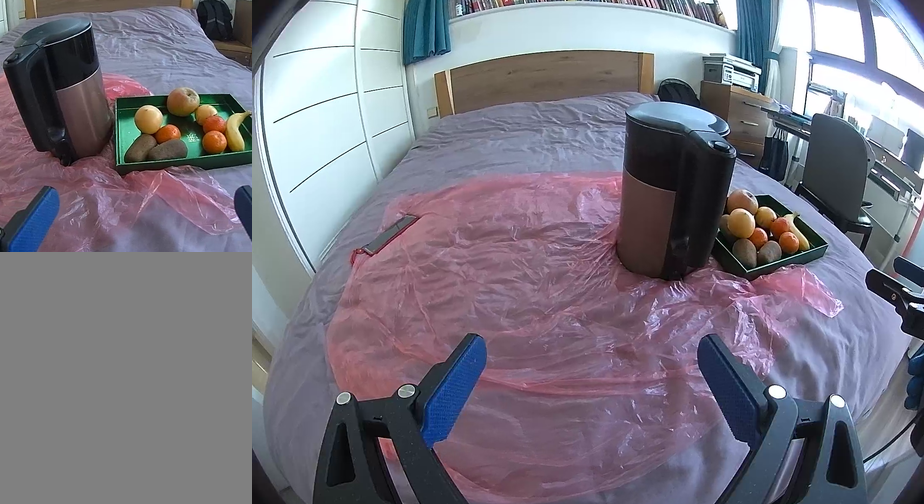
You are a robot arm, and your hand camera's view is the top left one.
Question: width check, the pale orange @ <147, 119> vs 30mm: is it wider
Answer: Yep

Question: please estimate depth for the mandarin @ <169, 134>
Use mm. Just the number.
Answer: 367

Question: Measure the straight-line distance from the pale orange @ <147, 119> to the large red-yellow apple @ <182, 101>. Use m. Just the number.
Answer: 0.114

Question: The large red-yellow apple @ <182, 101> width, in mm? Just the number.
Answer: 74

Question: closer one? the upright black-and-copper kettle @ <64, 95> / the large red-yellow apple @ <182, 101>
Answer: upright black-and-copper kettle

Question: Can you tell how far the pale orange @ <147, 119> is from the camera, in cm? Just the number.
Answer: 36.9

